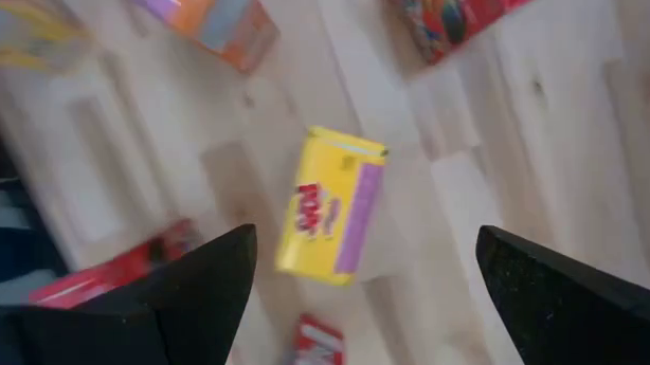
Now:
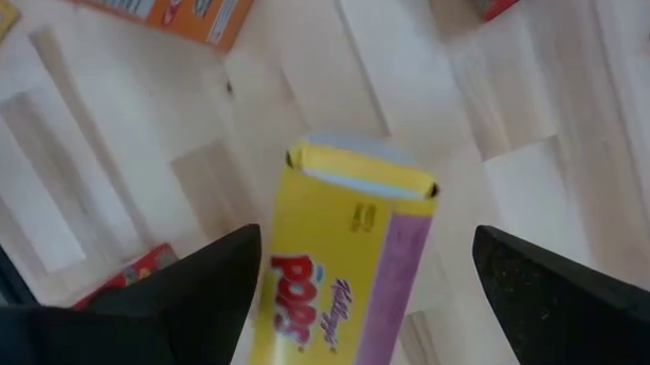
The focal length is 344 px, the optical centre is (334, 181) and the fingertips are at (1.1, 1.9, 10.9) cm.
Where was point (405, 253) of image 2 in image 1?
[369, 184]
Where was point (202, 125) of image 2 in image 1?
[226, 127]
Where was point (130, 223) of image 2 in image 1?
[162, 202]
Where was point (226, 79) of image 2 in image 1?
[246, 95]
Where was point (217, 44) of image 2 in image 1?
[245, 70]
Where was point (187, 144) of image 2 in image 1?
[213, 140]
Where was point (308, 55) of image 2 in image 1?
[308, 81]
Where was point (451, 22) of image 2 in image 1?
[407, 65]
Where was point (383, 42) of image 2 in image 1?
[361, 76]
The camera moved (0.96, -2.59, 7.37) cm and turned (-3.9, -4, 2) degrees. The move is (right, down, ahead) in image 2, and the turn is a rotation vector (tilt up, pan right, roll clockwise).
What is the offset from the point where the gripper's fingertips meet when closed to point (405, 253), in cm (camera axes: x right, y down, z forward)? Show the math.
Same point in image 1: (369, 184)
Lens distortion: small
Corrected for the turn = (369, 184) rotated by (3.9, 4, -2) degrees = (393, 159)
Disparity in y = 159 - 253 = -94 px
Pixels from centre = 159 - 181 = -22 px
Depth = (focal length * move down - pixels from centre * move ahead) / disparity = (344 * (-2.59) - (-22) * 7.37) / (-94) = (-890.96 - (-162.14)) / (-94) = -728.82 / (-94) = 7.8 cm
Right of the camera = (x - centre x) * depth / focal length = (405 - 334) * 7.8 / 344 = 1.6 cm
Down from the camera = (y - centre y) * depth / focal length = (253 - 181) * 7.8 / 344 = 1.6 cm
From the fingertips = (right, down, depth) - fingertips = (1.6, 1.6, 7.8) - (1.1, 1.9, 10.9) = (0.5, -0.3, -3.1) cm
Between the fingers? maybe
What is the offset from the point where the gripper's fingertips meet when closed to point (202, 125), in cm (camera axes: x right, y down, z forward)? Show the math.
Same point in image 1: (226, 127)
Lens distortion: small
Corrected for the turn = (226, 127) rotated by (3.9, 4, -2) degrees = (248, 107)
Disparity in x = 248 - 202 = 46 px
Pixels from centre = 248 - 334 = -86 px
Depth = (focal length * move right - pixels from centre * move ahead) / disparity = (344 * 0.96 - (-86) * 7.37) / 46 = (330.24 - (-633.82)) / 46 = 964.06 / 46 = 21.0 cm
Right of the camera = (x - centre x) * depth / focal length = (202 - 334) * 21.0 / 344 = -8.1 cm
Down from the camera = (y - centre y) * depth / focal length = (125 - 181) * 21.0 / 344 = -3.4 cm
From the fingertips = (right, down, depth) - fingertips = (-8.1, -3.4, 21.0) - (1.1, 1.9, 10.9) = (-9.2, -5.3, 10.1) cm
Between the fingers? no
